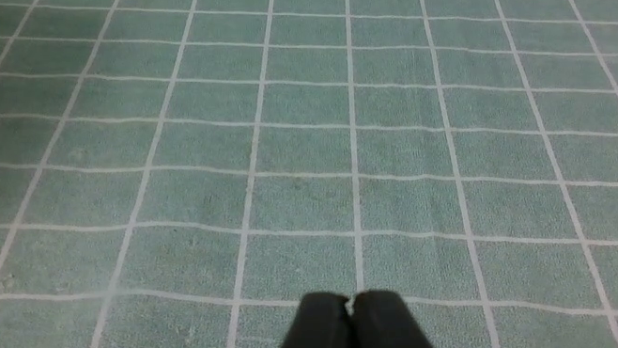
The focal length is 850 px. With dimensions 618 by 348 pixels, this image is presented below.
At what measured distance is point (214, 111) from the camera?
1.427 ft

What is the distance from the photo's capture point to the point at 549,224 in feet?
1.203

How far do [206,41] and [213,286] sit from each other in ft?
0.649

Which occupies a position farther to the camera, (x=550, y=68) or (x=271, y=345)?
(x=550, y=68)

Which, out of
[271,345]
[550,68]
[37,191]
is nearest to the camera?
[271,345]

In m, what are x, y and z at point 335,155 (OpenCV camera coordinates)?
(0.013, -0.009, 0.406)

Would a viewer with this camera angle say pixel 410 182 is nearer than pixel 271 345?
No

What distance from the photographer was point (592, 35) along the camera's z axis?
0.503 metres

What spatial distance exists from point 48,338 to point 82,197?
0.081 meters

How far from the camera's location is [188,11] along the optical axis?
20.53 inches

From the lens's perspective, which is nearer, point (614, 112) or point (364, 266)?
point (364, 266)

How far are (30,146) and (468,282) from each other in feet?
0.709

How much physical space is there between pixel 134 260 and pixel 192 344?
0.171 feet

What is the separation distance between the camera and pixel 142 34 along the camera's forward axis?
19.62 inches

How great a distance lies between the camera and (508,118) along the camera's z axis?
1.416 feet

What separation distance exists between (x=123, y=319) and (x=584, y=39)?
32.0 centimetres

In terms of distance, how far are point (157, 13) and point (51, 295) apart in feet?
0.771

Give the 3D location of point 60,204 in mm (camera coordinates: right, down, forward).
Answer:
(-109, 13, 377)

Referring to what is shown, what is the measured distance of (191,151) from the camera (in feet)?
1.339

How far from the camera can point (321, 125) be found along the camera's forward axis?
0.426 m

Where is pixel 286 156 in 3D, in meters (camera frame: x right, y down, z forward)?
(-0.011, -0.008, 0.406)

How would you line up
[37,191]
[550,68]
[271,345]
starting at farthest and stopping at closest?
[550,68] → [37,191] → [271,345]

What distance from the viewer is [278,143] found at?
1.359 feet
